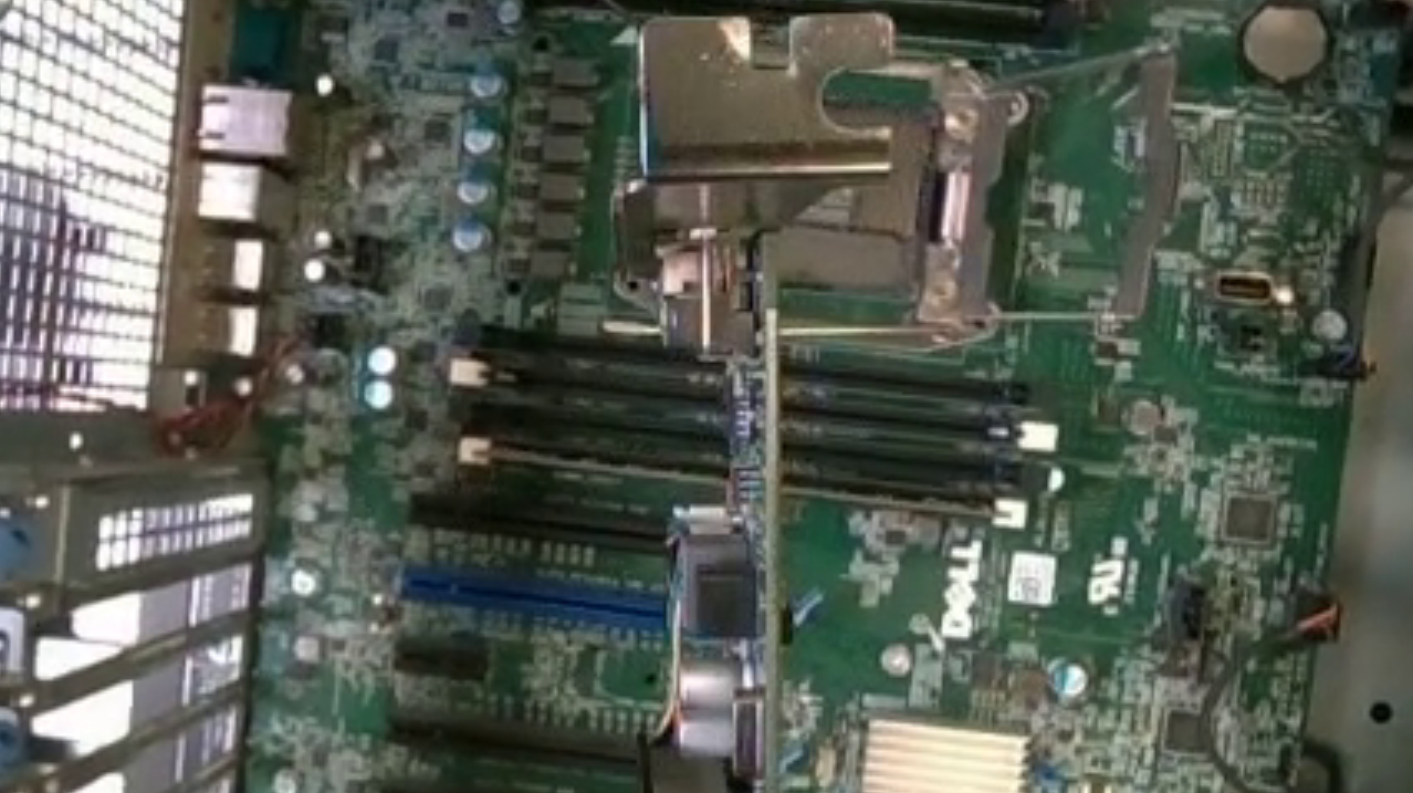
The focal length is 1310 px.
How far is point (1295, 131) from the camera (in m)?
0.329
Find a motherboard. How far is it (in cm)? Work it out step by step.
Position in the image: (1043, 509)
Edges: (263, 393), (1342, 464)
Apparent size = √((1342 - 263)² + (464 - 393)²) = 1081 px
Actual size ≈ 28.7 cm
Distance from the camera = focal length × actual size / apparent size = 1310 × 28.7 / 1081 = 34.8 cm
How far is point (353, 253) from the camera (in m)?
0.359
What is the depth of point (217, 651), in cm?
34.8
